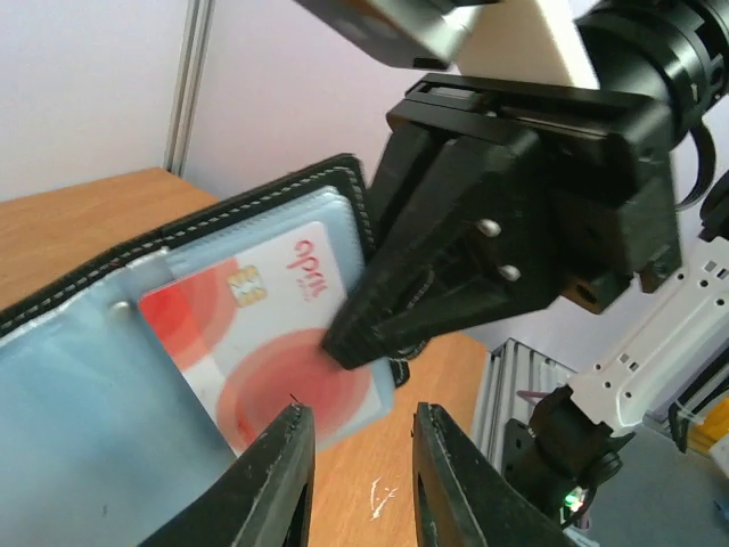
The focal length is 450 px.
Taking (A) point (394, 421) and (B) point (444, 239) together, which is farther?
(A) point (394, 421)

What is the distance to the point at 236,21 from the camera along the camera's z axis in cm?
74.2

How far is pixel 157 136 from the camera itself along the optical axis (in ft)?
2.690

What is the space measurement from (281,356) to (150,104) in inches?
30.74

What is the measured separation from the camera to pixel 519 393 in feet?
2.181

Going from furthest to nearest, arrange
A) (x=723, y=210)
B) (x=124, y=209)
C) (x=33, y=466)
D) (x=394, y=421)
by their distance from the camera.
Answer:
(x=124, y=209), (x=394, y=421), (x=723, y=210), (x=33, y=466)

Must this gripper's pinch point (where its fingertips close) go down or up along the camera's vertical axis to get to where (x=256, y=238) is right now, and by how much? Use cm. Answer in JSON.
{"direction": "up", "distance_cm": 4.2}

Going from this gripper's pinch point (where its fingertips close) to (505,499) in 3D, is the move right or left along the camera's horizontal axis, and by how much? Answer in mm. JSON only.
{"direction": "right", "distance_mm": 18}

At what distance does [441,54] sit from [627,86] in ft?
0.209

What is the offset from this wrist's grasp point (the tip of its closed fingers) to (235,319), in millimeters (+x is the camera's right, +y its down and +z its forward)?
(-36, -20, 31)

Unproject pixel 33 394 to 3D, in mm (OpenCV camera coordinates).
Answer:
(-82, 31, 111)

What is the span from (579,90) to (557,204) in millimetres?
31

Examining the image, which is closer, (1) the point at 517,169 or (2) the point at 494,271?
(1) the point at 517,169

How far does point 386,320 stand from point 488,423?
51.6 centimetres

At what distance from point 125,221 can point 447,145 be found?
66.0 centimetres

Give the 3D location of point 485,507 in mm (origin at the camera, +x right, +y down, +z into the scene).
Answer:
(16, 30, 56)

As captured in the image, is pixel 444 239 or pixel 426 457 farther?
pixel 444 239

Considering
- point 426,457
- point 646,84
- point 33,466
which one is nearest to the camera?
point 426,457

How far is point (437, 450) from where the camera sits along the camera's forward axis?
2.83 inches

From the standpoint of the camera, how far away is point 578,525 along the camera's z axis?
0.497 metres

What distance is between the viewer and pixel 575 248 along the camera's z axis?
0.138m

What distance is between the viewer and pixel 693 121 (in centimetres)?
14.4

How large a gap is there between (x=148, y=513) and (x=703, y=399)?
831 millimetres

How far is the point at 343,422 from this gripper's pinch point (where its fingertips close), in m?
0.070

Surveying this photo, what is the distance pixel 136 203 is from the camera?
723mm

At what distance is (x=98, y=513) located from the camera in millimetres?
129

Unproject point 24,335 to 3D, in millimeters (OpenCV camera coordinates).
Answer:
(-81, 16, 107)
